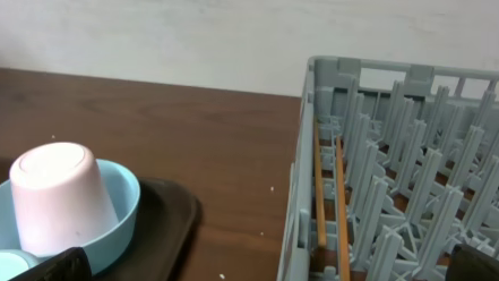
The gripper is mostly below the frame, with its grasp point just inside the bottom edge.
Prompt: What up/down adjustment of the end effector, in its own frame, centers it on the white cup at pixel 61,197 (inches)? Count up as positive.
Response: -2.6

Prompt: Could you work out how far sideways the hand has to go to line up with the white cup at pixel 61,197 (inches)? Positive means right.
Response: -5.4

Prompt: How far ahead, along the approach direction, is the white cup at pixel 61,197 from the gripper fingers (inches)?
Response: 5.5

